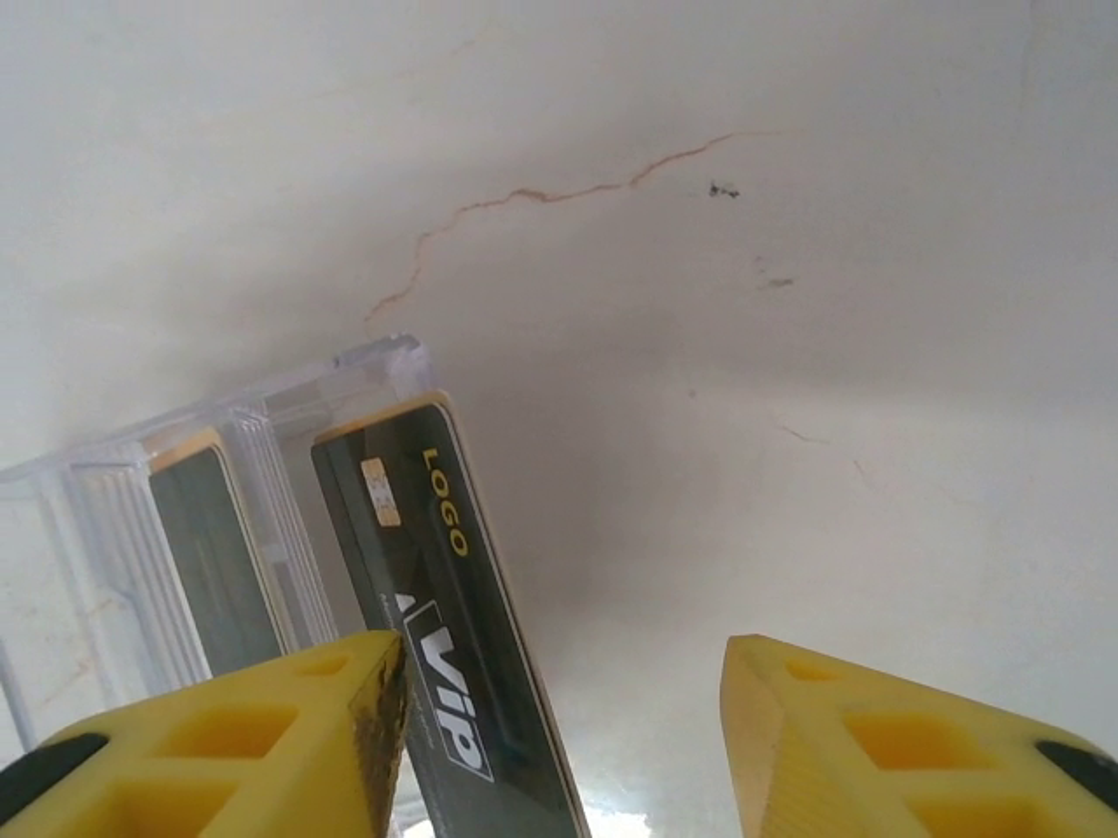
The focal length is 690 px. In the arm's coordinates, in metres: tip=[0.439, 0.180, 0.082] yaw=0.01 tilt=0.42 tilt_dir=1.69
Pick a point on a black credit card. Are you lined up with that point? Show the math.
Black credit card: at (446, 611)
Going straight down, the gripper lands at: (578, 551)
Gap right in the picture: about -0.020 m
Gap up in the picture: about 0.002 m
Picture right, in the arm's axes = (cos(yaw), sin(yaw)) = (cos(0.01), sin(0.01)) = (1.000, 0.010)
Picture up, in the arm's axes = (-sin(yaw), cos(yaw)) = (-0.010, 1.000)
Move = gap right * picture right + gap up * picture up = -0.020 * (1.000, 0.010) + 0.002 * (-0.010, 1.000) = (-0.020, 0.002) m
New position = tip + move = (0.439, 0.180) + (-0.020, 0.002) = (0.419, 0.182) m
Length of the move = sqrt((-0.020)^2 + 0.002^2) = 0.02010 m
Lined up (within 0.02 m)? 0.02010 >= 0.02, so no
